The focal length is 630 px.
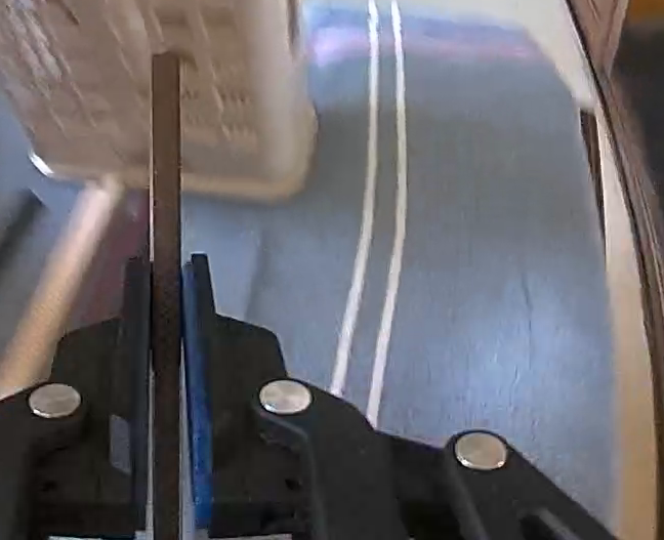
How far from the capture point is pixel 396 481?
80 mm

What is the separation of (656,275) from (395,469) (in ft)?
2.531

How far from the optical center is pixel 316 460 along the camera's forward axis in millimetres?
77

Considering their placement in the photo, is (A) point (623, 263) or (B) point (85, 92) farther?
(A) point (623, 263)

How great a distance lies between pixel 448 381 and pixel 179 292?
0.118 meters

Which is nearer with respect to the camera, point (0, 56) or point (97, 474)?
point (97, 474)

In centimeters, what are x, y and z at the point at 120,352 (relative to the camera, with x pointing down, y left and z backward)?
(1.4, 3.2, -9.4)

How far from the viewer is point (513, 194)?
247mm

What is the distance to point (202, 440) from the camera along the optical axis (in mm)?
83

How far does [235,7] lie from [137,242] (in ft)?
0.361

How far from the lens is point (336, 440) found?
81 mm

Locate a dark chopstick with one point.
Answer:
(167, 169)

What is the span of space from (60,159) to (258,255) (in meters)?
0.103

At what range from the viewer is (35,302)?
23.3 cm

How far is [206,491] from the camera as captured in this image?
76mm

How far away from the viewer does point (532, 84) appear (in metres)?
0.291

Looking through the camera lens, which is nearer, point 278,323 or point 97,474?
point 97,474

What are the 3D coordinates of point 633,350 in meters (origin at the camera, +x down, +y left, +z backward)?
(0.114, -0.366, -0.697)
